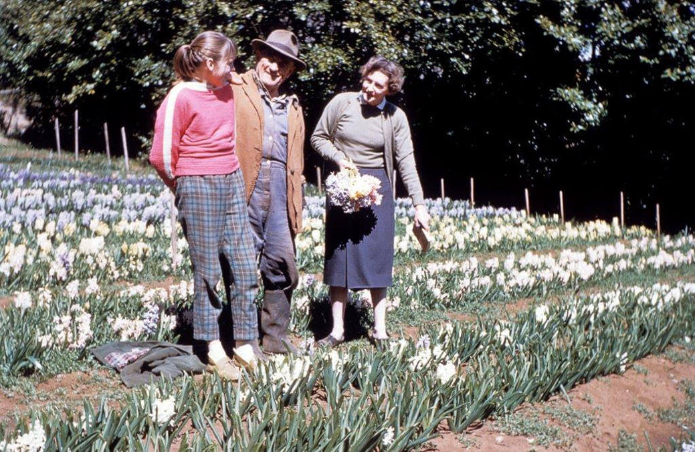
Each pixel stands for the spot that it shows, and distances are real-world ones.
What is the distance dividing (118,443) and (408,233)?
6.17 metres

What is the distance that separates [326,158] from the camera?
15.7ft

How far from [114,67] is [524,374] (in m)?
14.7

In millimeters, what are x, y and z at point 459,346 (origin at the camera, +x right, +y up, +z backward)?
(644, -696, -4305)

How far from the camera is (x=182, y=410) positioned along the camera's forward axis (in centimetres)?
307

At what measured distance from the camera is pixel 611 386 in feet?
14.5

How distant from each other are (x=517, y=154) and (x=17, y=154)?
10.5m

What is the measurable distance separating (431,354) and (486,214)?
25.6 feet

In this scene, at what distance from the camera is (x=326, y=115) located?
4730 millimetres

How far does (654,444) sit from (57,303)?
11.2 ft

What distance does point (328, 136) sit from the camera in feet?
15.6

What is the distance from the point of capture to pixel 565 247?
1014 cm

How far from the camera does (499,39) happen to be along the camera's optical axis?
14406 millimetres

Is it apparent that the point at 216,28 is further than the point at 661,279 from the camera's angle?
Yes

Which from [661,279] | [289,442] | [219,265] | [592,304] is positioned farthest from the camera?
[661,279]

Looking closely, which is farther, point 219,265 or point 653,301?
point 653,301

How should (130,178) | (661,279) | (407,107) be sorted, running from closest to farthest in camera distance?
(661,279), (130,178), (407,107)

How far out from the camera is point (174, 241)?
6.35m

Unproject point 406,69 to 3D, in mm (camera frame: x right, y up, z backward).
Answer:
(1182, 3135, -15000)

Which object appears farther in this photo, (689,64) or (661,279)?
(689,64)

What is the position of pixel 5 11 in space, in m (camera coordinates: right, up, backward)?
(-9.12, 5.71, -19.89)

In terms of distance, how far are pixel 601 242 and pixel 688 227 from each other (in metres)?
3.72

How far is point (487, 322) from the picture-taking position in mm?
4641
